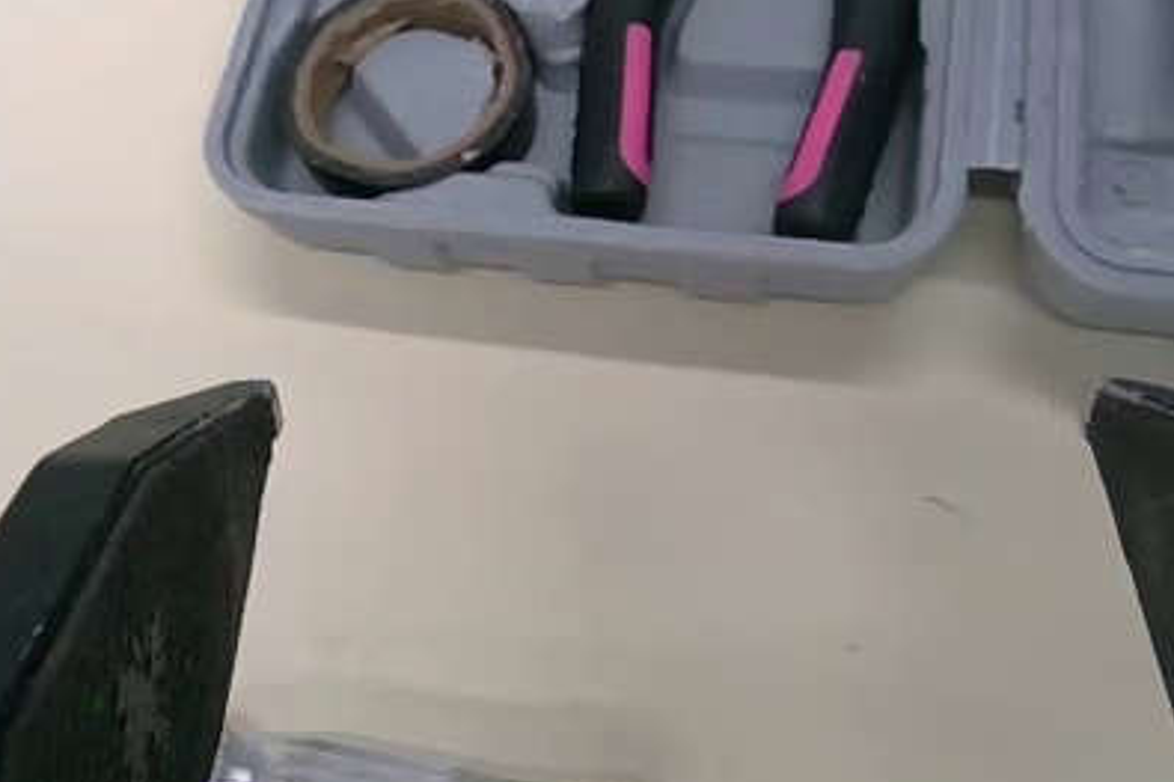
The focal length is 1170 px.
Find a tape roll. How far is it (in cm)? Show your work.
Location: (444, 4)
Opposite edges: (285, 118), (527, 45)
Apparent size = √((527 - 285)² + (118 - 45)²) = 253 px
Real size ≈ 4.2 cm
Depth = focal length × real size / apparent size = 1170 × 4.2 / 253 = 19.4 cm
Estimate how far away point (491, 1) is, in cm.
20.0
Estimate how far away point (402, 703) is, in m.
0.17
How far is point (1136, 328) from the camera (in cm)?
16.9
